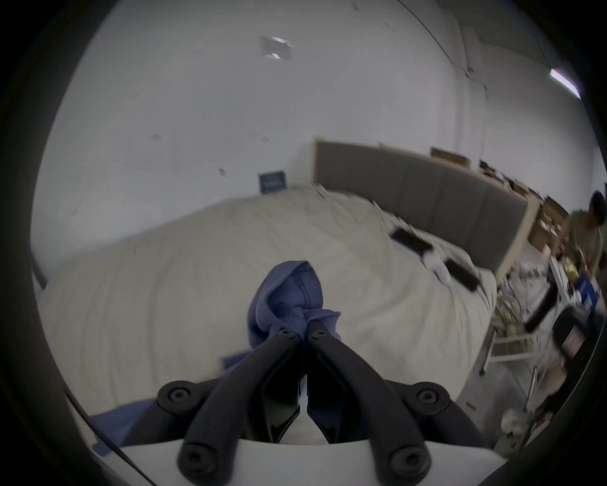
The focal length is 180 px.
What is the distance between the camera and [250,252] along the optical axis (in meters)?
0.529

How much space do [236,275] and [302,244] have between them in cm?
22.3

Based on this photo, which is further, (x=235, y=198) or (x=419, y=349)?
(x=235, y=198)

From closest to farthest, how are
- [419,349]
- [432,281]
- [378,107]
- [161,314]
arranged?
[419,349], [161,314], [432,281], [378,107]

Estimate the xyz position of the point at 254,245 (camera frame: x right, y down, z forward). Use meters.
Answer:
(-0.158, 0.007, 0.561)

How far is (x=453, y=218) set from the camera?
1.558 ft

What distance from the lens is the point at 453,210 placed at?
1.530ft

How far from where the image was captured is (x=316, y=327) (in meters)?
0.097

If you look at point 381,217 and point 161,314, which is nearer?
point 161,314

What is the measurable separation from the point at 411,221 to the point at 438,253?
0.676 feet

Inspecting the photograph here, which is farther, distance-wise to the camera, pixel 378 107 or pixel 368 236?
pixel 378 107

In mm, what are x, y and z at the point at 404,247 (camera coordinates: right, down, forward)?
(343, 13, 551)

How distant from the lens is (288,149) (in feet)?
3.410

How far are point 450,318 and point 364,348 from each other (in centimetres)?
24.6

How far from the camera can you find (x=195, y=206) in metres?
0.880

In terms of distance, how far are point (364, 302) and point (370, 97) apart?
1.634 meters

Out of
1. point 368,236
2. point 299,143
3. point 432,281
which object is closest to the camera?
point 432,281

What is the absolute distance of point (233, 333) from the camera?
313 mm

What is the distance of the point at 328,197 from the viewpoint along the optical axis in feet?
2.833

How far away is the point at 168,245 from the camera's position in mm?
556

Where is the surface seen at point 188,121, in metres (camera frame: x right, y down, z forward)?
(-0.582, -0.614, 0.640)

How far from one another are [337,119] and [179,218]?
124.4 centimetres

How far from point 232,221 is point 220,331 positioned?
0.489m
